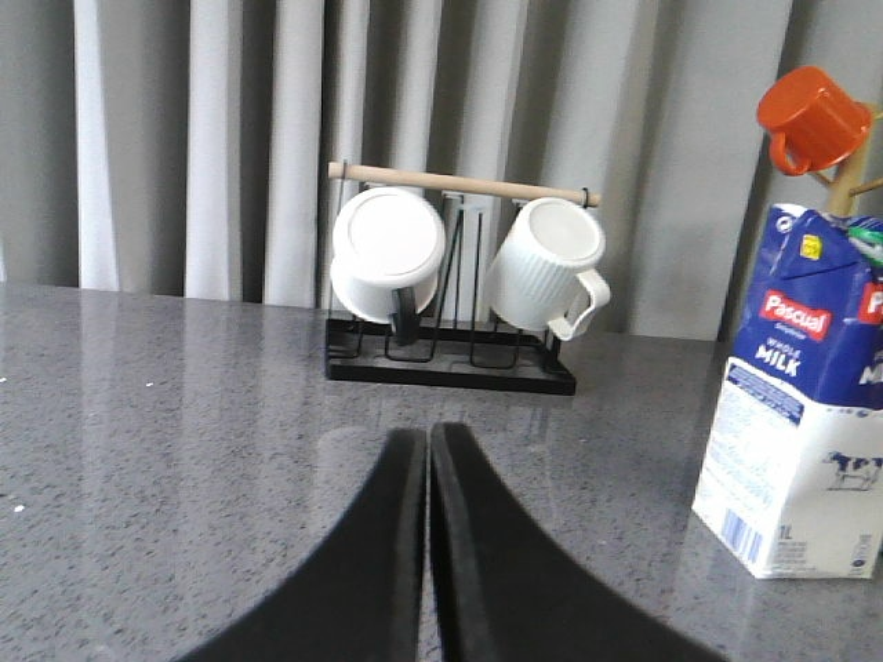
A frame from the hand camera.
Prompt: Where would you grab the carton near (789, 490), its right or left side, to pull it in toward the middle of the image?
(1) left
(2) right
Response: (1)

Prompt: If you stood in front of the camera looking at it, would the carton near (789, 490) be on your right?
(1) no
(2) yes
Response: (1)

